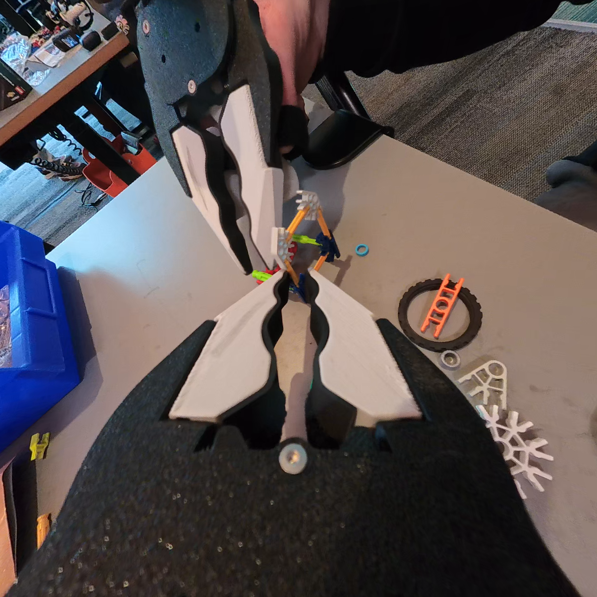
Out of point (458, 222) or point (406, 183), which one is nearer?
point (458, 222)

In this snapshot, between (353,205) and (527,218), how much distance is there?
4.50 inches

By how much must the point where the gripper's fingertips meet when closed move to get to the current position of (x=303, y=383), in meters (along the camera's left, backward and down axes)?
(-0.003, -0.013, 0.072)

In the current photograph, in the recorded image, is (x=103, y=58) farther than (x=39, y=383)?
Yes

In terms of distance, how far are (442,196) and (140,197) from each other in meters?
0.337

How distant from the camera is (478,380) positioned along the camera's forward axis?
0.433 feet

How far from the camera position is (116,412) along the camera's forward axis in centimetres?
6.5

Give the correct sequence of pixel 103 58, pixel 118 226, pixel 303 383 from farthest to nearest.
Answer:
pixel 103 58, pixel 118 226, pixel 303 383

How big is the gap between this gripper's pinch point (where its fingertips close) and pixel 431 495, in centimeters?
12.0

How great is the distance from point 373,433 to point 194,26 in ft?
0.654

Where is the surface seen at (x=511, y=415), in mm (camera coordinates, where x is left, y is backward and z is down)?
(-104, -122, 57)

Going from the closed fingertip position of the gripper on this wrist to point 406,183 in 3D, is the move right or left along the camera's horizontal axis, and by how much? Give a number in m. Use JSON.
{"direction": "right", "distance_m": 0.086}

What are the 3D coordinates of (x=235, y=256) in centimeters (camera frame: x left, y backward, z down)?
(4.5, -17.9, -3.0)

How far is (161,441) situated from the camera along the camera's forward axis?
0.191 ft

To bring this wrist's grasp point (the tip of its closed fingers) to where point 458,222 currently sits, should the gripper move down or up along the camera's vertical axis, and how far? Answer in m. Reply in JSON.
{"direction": "up", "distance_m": 0.037}

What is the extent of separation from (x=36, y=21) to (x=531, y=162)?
2.851 meters

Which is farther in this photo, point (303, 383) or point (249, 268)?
point (249, 268)

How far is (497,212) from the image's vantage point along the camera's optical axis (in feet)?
0.549

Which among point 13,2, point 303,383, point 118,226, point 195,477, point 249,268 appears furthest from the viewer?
point 13,2

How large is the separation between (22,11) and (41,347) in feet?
9.590

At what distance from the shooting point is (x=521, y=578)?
38 millimetres

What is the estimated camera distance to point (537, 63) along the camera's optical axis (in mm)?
1071

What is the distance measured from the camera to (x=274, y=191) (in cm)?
15.0

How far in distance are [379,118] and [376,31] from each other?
131.1 centimetres

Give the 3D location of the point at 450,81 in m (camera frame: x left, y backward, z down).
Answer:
(-0.719, -1.188, -1.030)

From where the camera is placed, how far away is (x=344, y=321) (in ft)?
0.310

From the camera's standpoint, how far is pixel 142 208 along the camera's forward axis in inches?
11.98
